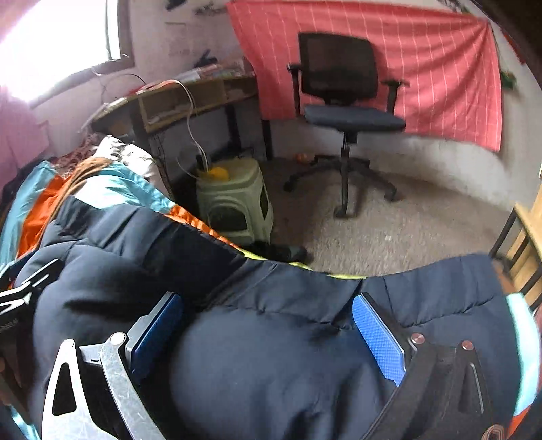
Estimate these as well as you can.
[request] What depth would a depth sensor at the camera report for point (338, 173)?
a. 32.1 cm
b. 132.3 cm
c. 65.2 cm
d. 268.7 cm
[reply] b
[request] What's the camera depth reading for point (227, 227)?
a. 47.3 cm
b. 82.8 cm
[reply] b
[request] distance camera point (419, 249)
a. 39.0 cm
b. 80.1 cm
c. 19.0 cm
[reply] b
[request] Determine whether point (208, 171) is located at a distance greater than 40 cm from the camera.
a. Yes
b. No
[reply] a
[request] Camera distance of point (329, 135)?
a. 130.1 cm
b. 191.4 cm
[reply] a
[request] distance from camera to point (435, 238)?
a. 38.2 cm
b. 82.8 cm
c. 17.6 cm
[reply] b
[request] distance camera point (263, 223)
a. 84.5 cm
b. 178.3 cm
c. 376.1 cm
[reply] a
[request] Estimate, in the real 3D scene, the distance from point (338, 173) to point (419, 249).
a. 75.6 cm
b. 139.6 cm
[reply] a
